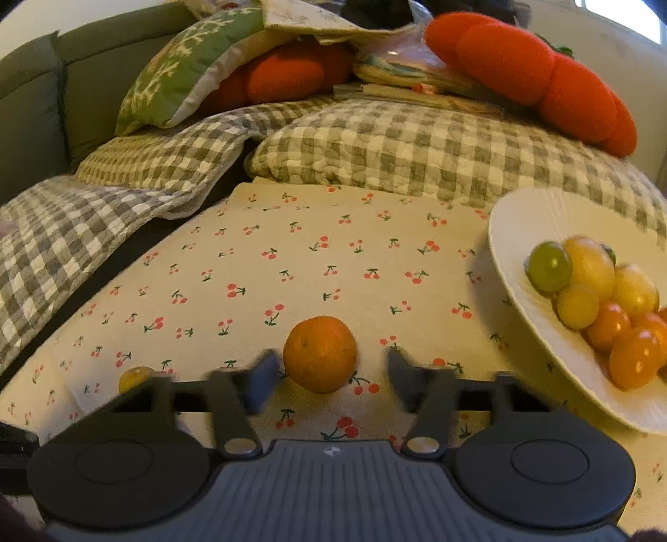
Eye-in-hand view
Looking at this photo, would you say the small orange at pixel (320, 354) is nearer to the camera than the green pillow at pixel (179, 78)?

Yes.

At what distance from the camera does point (375, 121) appear? Give it in cm. A rough figure will do. Digits only.

29

Which of these is closer to the viewer: point (190, 131) or point (512, 194)?

point (512, 194)

Depth of the white plate at pixel (520, 217) from the viewer? Give it in cm. A rough figure will do. Digits only.

18

Judging by depth only, is point (351, 321) nearer to the viewer than point (377, 365)?

No.

